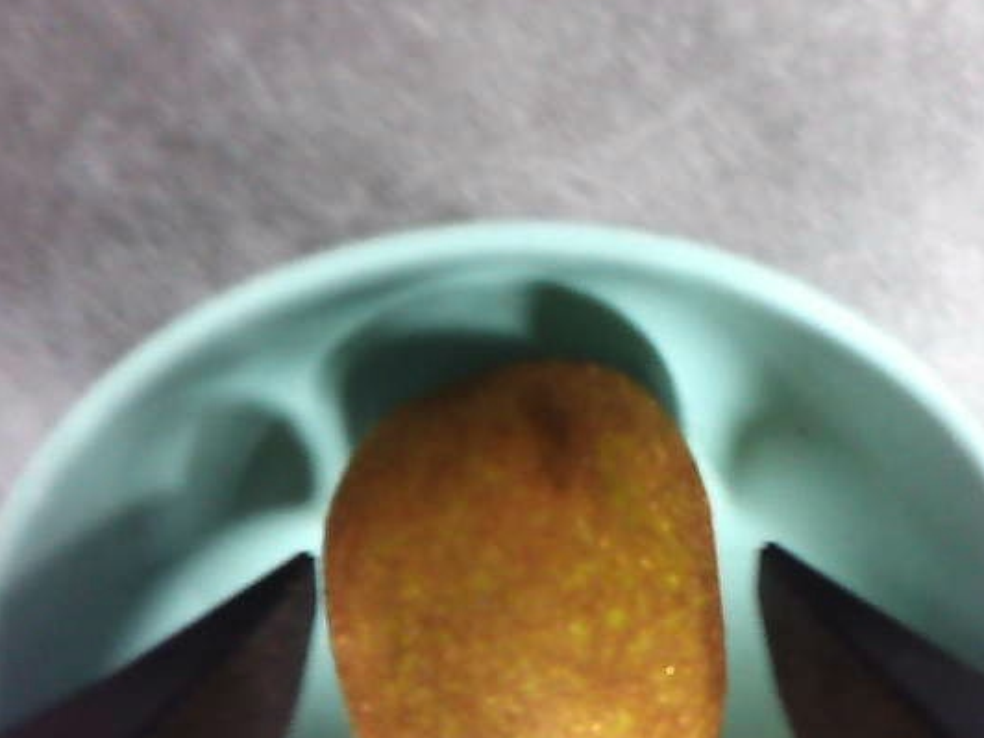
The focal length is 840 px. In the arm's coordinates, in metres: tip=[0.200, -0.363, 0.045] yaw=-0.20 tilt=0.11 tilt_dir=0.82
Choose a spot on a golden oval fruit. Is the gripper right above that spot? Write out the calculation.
Golden oval fruit: at (528, 570)
Spot straight below the gripper: (548, 571)
Error right in the picture ≈ -0.004 m
Error up in the picture ≈ 0.014 m
Picture right, in the arm's axes = (cos(yaw), sin(yaw)) = (cos(-0.20), sin(-0.20)) = (0.980, -0.199)
Picture up, in the arm's axes = (-sin(yaw), cos(yaw)) = (0.199, 0.980)
Move = error right · picture right + error up · picture up = -0.004 · (0.980, -0.199) + 0.014 · (0.199, 0.980) = (-0.001, 0.015) m
Goal = tip + move = (0.200, -0.363) + (-0.001, 0.015) = (0.199, -0.348) m
Distance to move = √((-0.001)² + 0.015²) = 0.015 m
Lined up (within 0.02 m)? 0.015 < 0.02, so yes
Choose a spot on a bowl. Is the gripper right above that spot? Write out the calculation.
Bowl: at (859, 407)
Spot straight below the gripper: (548, 571)
Error right in the picture ≈ 0.048 m
Error up in the picture ≈ 0.022 m
Picture right, in the arm's axes = (cos(yaw), sin(yaw)) = (cos(-0.20), sin(-0.20)) = (0.980, -0.199)
Picture up, in the arm's axes = (-sin(yaw), cos(yaw)) = (0.199, 0.980)
Move = error right · picture right + error up · picture up = 0.048 · (0.980, -0.199) + 0.022 · (0.199, 0.980) = (0.051, 0.012) m
Goal = tip + move = (0.200, -0.363) + (0.051, 0.012) = (0.251, -0.351) m
Distance to move = √(0.051² + 0.012²) = 0.052 m
Lined up (within 0.02 m)? 0.052 ≥ 0.02, so no
